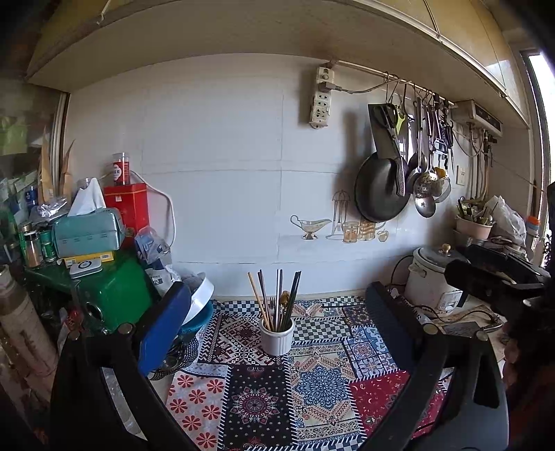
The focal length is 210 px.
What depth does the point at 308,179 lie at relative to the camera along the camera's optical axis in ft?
2.061

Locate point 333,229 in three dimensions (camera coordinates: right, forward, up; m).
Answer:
(0.181, 0.678, -0.017)

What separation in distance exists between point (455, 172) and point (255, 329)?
102.4 centimetres

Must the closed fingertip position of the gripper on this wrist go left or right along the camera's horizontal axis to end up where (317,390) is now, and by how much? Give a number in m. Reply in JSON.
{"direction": "right", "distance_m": 0.092}

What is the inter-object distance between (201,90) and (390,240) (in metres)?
0.822

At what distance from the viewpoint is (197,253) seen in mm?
646

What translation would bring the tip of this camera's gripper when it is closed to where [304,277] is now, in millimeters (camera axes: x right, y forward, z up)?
(90, 581, -149)

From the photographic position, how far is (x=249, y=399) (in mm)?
349

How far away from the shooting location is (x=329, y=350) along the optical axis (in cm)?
50.9

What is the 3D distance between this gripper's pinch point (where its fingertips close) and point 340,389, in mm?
452

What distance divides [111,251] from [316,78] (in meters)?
0.745

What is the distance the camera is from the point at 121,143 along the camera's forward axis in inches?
20.57

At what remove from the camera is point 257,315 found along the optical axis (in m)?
0.663

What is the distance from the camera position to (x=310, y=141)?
0.598 metres

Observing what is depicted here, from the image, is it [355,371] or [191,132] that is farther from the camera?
[191,132]

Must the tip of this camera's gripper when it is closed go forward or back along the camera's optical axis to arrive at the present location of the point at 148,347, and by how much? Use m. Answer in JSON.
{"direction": "back", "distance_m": 0.065}

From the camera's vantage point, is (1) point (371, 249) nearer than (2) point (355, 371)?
No

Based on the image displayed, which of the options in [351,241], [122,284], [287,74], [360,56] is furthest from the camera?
[351,241]

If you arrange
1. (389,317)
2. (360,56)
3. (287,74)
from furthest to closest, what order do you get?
(287,74) → (360,56) → (389,317)

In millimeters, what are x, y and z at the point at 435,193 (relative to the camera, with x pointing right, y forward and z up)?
(569, 613, 112)

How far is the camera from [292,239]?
0.671 m

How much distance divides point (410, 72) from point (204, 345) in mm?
1027

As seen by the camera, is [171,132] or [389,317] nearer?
[389,317]

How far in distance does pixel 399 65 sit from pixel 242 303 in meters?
0.924

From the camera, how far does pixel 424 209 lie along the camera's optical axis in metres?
0.619

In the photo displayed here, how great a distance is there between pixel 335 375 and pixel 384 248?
48.7 cm

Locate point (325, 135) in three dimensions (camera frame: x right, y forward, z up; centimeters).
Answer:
(14.5, 59.8, 26.8)
